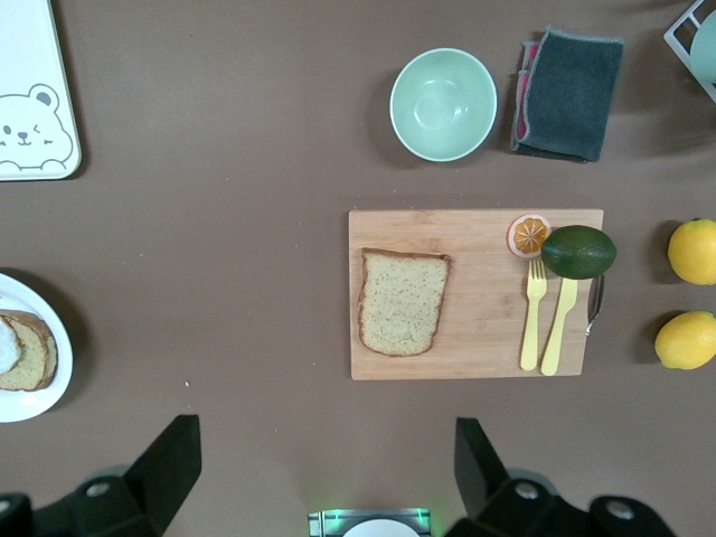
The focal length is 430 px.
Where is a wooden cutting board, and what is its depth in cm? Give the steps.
Location: (478, 338)
Edges: (476, 210), (476, 377)
Span in the image = 377 - 210 = 167 px
True span ≈ 23.6 cm
Depth = focal length × true span / span in the image = 430 × 23.6 / 167 = 60.8 cm
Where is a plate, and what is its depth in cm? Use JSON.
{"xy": [18, 405], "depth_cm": 60.4}
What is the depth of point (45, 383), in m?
0.581
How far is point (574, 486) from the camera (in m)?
0.679
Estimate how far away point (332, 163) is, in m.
0.547
